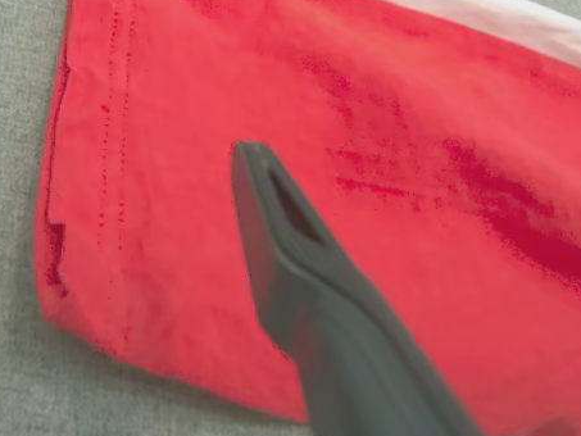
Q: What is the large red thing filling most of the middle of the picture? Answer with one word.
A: Cloth
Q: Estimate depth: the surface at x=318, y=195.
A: 0.176 m
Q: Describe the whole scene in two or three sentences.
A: A piece of red cloth, which looks like part of a garment, lies on a grey textured surface. A dark grey gripper finger reaches over it from the bottom of the view. Something white shows at the top right.
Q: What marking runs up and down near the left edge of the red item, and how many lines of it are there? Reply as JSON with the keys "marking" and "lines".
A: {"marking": "stitching", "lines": 2}
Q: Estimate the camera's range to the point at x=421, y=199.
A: 0.188 m
